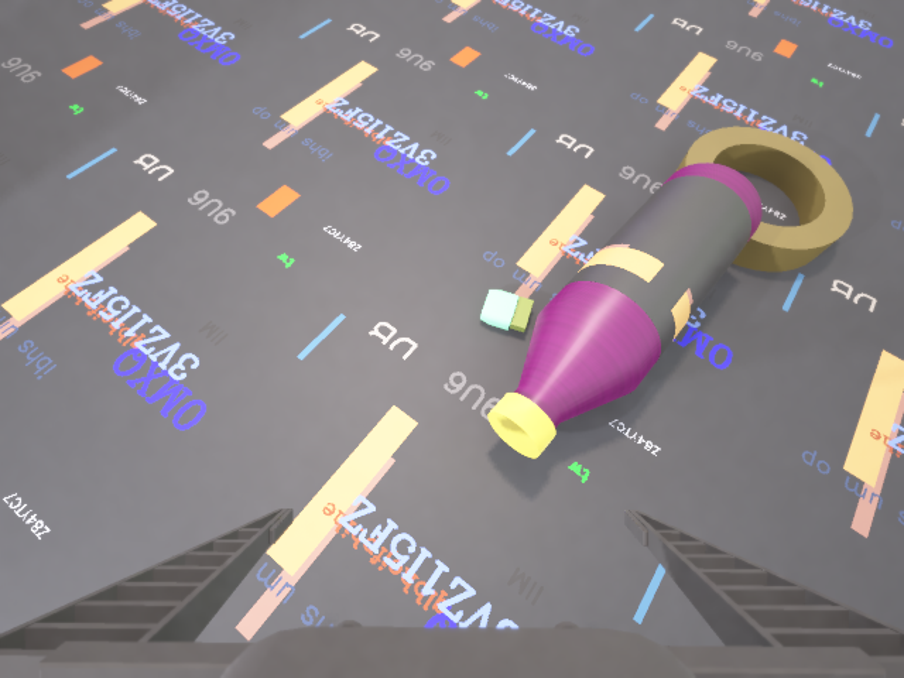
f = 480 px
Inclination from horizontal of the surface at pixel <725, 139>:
1°
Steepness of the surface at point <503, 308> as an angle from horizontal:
1°
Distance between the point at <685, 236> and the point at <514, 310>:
9.7 centimeters
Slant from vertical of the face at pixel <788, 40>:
90°
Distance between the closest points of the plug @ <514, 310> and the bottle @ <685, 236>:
1.0 centimeters
